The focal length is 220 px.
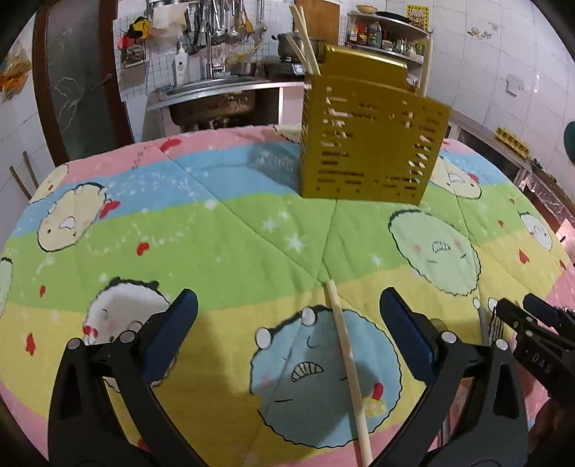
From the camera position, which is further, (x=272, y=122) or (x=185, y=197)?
(x=272, y=122)

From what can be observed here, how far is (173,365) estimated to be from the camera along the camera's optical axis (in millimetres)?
109

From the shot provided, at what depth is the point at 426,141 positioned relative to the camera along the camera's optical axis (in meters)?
0.19

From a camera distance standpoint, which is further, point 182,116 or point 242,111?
point 242,111

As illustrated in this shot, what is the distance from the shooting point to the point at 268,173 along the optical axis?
257 mm

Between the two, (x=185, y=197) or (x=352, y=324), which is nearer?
(x=352, y=324)

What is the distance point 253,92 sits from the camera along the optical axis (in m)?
0.93

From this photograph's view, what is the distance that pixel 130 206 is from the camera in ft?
0.69

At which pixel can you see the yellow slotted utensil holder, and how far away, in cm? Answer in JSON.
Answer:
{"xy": [370, 143], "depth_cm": 19.3}

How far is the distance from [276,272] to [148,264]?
0.360 feet

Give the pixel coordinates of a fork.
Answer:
(497, 323)

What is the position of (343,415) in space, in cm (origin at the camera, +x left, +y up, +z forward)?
(-3.3, -10.9, 9.3)

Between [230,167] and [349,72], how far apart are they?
18.6 centimetres

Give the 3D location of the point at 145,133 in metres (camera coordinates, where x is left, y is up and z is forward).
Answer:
(0.930, 0.622, 1.141)

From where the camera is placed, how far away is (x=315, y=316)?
14.2 cm

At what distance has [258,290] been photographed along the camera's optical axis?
0.15m

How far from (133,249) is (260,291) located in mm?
127

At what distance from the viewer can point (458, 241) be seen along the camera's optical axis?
0.637 feet

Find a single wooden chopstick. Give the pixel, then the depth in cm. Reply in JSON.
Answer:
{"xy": [346, 363], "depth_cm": 11.7}

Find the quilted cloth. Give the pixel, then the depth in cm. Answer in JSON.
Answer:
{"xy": [215, 230], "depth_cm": 19.3}

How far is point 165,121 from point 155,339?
115.6 cm
